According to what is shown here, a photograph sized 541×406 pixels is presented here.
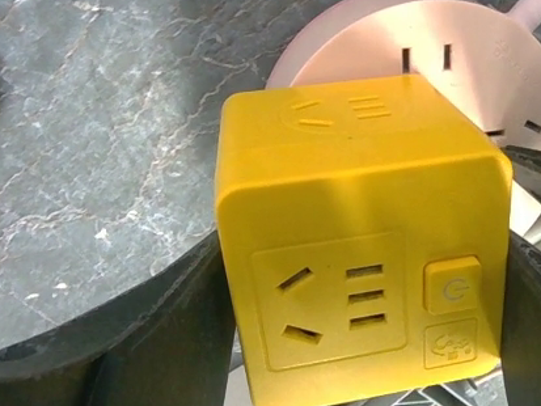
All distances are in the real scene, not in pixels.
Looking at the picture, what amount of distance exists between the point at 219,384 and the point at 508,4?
0.491 ft

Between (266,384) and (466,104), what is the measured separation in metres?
0.099

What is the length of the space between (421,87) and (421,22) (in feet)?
0.079

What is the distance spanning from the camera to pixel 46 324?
0.756 ft

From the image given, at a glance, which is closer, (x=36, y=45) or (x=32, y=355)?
(x=32, y=355)

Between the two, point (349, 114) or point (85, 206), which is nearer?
point (349, 114)

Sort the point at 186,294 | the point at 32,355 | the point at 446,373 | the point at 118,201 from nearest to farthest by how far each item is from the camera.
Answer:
1. the point at 32,355
2. the point at 186,294
3. the point at 446,373
4. the point at 118,201

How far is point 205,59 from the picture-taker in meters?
0.185

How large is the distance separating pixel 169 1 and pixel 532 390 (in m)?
0.145

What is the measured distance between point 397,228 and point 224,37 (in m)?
0.100

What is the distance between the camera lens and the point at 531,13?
16.1cm

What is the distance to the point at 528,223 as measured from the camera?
187 millimetres

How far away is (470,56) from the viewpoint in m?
0.158

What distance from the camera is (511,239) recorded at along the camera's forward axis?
0.122 meters

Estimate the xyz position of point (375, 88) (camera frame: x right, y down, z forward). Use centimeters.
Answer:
(2.7, -3.0, 14.4)

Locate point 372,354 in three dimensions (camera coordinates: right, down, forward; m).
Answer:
(0.023, 0.033, 0.124)

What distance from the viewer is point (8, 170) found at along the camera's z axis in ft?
0.657

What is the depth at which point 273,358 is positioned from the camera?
12.3 cm

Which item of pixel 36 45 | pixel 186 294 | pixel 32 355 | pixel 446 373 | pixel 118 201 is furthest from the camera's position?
pixel 118 201

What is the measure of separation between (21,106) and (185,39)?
0.179 ft

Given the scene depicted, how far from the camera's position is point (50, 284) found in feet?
0.728

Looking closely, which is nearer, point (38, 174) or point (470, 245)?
point (470, 245)

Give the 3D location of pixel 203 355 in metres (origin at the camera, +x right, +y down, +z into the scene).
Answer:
(-0.012, 0.029, 0.114)
